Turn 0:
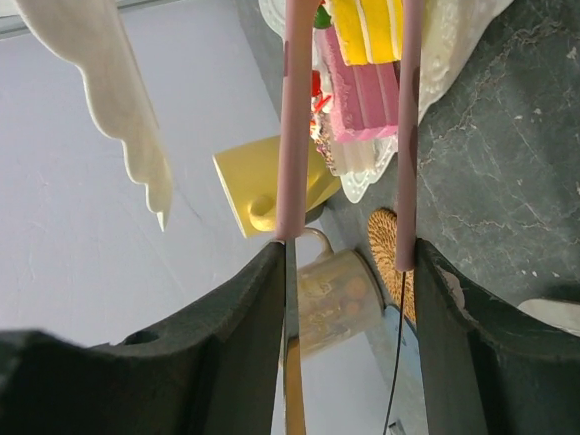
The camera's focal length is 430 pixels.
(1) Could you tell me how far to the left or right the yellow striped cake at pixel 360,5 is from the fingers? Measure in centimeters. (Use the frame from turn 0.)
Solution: The left-right offset of the yellow striped cake at pixel 360,5 with respect to the end effector is 0.4 centimetres to the right.
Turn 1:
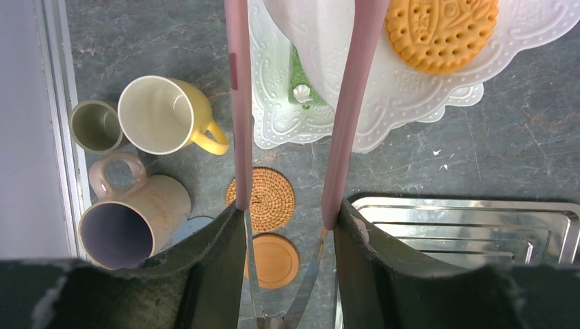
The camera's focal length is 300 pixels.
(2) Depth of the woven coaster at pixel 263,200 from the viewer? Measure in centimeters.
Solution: The camera is separated from the woven coaster at pixel 263,200 by 42.5 centimetres.
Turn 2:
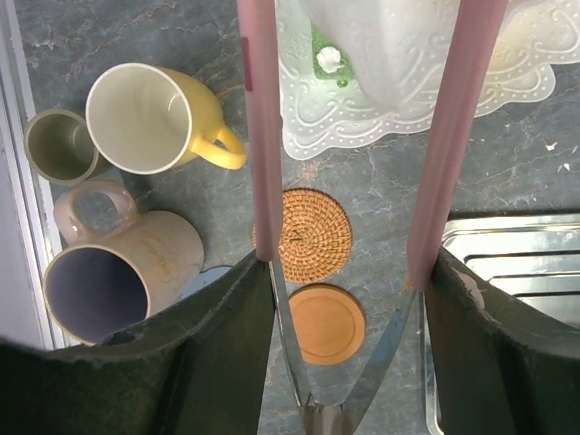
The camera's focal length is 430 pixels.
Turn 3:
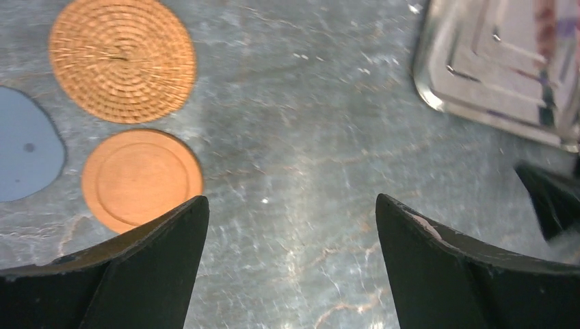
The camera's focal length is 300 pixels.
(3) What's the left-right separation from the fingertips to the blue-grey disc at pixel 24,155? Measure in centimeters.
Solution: To be in line with the blue-grey disc at pixel 24,155, the fingertips should slide 19.9 centimetres to the left.
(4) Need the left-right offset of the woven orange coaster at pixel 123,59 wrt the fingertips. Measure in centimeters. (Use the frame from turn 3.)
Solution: Measured sideways from the fingers, the position of the woven orange coaster at pixel 123,59 is 12.6 centimetres to the left.
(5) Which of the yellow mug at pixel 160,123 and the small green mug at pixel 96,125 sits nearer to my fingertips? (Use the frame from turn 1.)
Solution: Comparing distances from the fingertips to the yellow mug at pixel 160,123 and to the small green mug at pixel 96,125, the shorter one belongs to the yellow mug.
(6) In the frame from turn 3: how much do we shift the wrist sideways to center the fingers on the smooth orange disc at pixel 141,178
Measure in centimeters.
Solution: The left/right gap between the gripper fingers and the smooth orange disc at pixel 141,178 measures 12.1 centimetres to the left.
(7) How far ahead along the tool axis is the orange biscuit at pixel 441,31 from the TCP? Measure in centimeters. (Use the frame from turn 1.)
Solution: Counting only the direction the gripper points, the orange biscuit at pixel 441,31 is ahead of the jaw tips by 4.5 centimetres.
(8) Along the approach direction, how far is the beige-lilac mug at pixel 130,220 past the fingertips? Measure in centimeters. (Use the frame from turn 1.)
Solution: The approach-axis offset between the TCP and the beige-lilac mug at pixel 130,220 is 11.4 centimetres.
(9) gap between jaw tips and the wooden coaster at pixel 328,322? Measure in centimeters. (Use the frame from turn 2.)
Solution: The wooden coaster at pixel 328,322 is located 32.1 centimetres from the end effector's fingertips.
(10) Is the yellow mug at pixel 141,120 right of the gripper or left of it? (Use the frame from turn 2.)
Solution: Compared with the jaws, the yellow mug at pixel 141,120 is off to the left.
